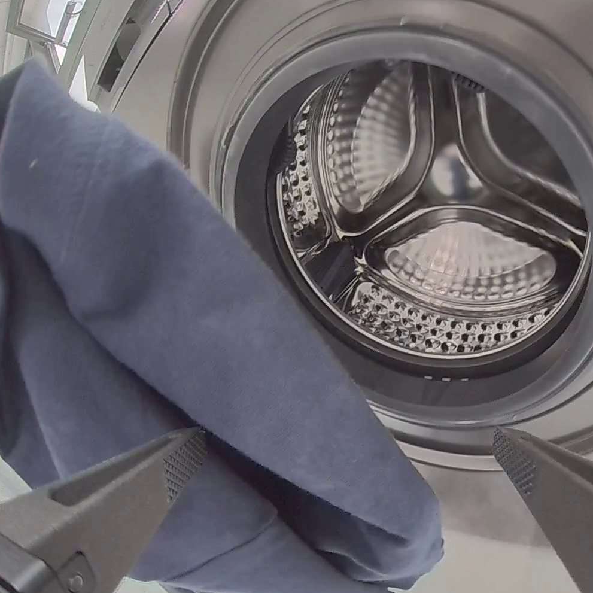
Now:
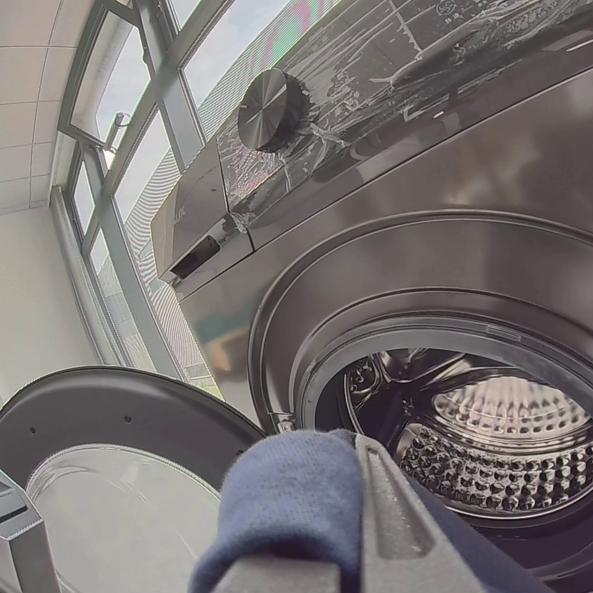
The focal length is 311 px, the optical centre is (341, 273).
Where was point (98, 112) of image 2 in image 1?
[49, 6]
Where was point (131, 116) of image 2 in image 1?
[83, 3]
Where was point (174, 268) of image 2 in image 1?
[100, 79]
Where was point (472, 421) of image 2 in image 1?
[425, 274]
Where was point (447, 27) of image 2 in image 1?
out of view
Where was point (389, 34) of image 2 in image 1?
out of view
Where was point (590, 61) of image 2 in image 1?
out of view
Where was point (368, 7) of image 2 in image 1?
out of view
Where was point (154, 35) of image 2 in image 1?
out of view
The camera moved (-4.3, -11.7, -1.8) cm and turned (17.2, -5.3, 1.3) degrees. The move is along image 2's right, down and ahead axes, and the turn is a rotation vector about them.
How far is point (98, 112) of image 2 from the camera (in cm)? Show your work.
Match in image 1: (49, 6)
Lens distortion: too large to triangulate
Estimated depth ≈ 208.9 cm
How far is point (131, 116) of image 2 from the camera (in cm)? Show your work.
Match in image 1: (83, 3)
Lens distortion: too large to triangulate
Estimated depth ≈ 175.0 cm
